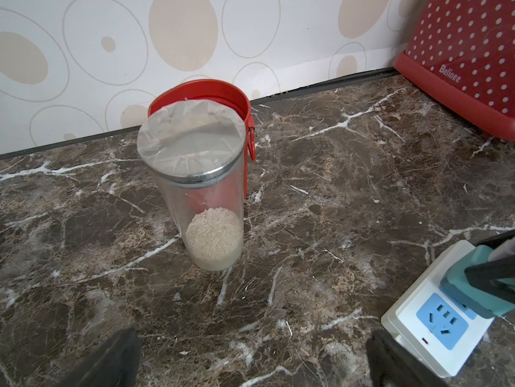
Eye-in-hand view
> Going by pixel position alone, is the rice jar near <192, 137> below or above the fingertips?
Above
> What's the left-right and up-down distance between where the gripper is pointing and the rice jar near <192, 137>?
1.5 inches to the left, 2.3 inches up
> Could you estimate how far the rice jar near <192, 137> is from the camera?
About 5.9 inches
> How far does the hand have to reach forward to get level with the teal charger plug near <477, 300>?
About 3.1 inches
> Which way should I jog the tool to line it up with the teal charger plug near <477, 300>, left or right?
Right
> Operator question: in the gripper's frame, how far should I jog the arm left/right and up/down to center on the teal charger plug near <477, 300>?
7.5 inches to the right, 2.5 inches down
